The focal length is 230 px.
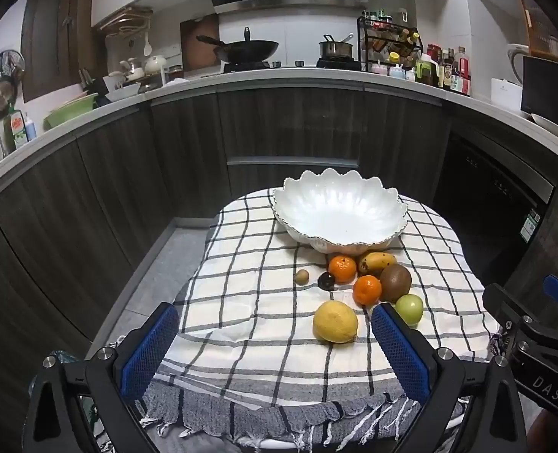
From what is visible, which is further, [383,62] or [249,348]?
[383,62]

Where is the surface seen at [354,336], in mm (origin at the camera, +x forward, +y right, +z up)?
(269, 98, -141)

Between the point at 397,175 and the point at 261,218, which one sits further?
the point at 397,175

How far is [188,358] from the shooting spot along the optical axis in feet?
0.893

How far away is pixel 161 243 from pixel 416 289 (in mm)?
1218

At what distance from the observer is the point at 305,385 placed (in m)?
0.244

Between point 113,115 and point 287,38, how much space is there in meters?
1.073

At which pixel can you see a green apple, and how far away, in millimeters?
(409,309), 285 millimeters

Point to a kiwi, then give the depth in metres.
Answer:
(395, 282), 0.323 metres

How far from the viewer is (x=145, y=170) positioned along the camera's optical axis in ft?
3.248

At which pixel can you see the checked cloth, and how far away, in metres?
(254, 283), 0.389 metres

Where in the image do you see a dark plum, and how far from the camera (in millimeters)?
[325, 281], 366 millimeters

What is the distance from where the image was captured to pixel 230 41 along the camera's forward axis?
3.654ft

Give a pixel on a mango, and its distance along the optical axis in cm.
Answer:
(376,263), 36.7 cm

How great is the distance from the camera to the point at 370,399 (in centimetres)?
20.8

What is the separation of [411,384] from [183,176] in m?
1.234

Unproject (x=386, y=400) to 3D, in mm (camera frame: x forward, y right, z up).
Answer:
(205, 134, -211)

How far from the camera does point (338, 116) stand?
0.856 metres

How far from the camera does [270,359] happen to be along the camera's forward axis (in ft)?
0.905

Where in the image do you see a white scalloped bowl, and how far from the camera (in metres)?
(340, 213), 0.544 metres

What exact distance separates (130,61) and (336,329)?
1.818 metres

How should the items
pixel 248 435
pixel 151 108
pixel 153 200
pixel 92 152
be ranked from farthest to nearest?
1. pixel 153 200
2. pixel 151 108
3. pixel 92 152
4. pixel 248 435

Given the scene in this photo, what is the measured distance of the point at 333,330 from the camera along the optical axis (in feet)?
0.882
